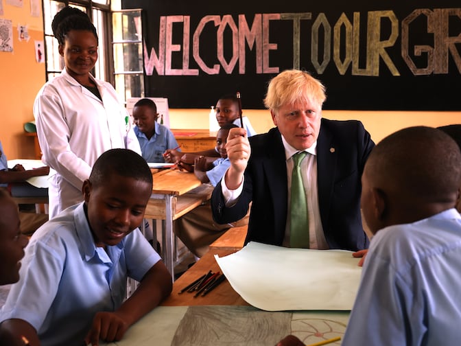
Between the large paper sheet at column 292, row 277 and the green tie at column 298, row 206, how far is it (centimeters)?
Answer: The distance is about 55.6 centimeters.
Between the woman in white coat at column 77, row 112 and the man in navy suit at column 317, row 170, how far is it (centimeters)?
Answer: The distance is about 145.2 centimeters.
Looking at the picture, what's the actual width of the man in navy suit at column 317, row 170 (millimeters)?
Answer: The man in navy suit at column 317, row 170: about 576 millimeters.
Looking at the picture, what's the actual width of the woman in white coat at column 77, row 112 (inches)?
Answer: Close to 19.3 inches.
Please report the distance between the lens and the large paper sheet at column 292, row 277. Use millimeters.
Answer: Looks like 2892 millimeters.
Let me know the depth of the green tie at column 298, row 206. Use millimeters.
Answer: It's about 3390 millimeters away.
